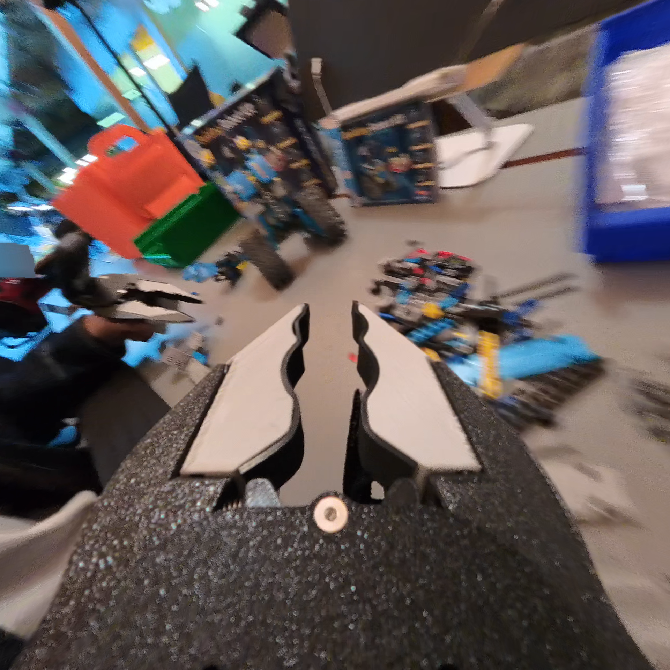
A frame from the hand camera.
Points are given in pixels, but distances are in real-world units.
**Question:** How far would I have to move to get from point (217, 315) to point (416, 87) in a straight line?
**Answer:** 43.0 cm

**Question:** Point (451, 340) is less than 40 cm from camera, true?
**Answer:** yes

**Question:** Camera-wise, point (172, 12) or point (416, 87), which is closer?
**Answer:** point (416, 87)

